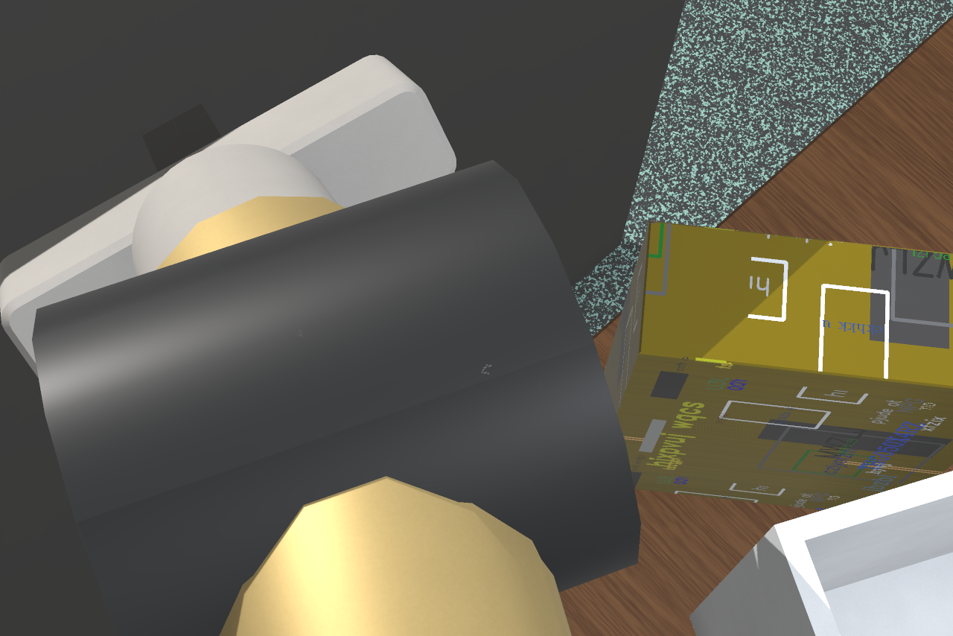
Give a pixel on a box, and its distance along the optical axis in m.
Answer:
(783,366), 0.594 m

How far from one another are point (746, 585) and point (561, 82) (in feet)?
2.025

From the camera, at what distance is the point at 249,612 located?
0.306 meters

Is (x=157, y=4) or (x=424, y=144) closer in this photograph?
(x=424, y=144)

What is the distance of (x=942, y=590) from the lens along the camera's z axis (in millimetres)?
779

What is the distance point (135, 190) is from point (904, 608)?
469 millimetres

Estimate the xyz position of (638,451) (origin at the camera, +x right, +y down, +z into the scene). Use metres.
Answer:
(0.078, 0.065, 0.729)

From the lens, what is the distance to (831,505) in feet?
2.570

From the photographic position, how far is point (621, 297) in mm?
1717

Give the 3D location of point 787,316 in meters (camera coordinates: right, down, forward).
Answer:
(0.124, -0.001, 0.601)

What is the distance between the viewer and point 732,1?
185.2 centimetres

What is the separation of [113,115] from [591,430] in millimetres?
480

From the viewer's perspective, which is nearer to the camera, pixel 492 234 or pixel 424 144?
pixel 492 234

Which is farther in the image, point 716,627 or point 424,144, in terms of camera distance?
point 716,627

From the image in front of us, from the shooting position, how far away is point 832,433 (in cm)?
66.6

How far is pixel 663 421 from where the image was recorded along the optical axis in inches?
26.65

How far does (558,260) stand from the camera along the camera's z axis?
32.3 cm

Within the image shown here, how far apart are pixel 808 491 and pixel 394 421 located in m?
0.493
